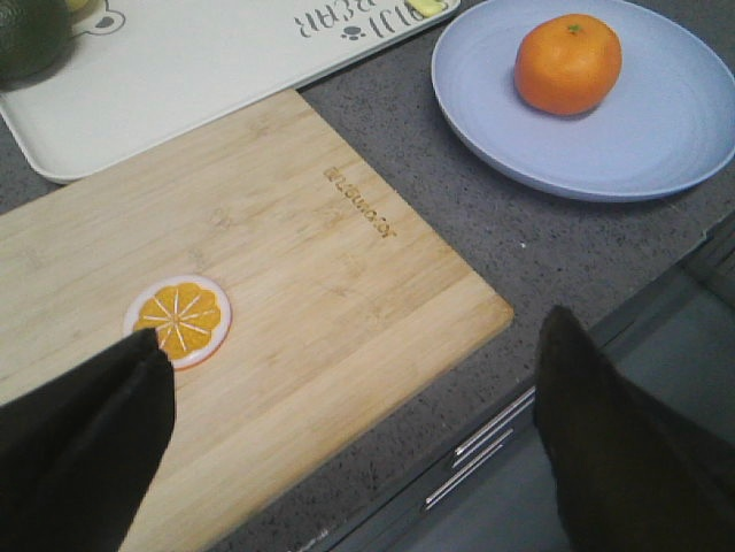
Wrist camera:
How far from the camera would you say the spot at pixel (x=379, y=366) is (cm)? 30.2 cm
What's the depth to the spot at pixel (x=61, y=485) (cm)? 7.1 cm
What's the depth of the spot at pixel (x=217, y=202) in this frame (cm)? 36.0 cm
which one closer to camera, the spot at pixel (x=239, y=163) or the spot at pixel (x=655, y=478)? the spot at pixel (x=655, y=478)
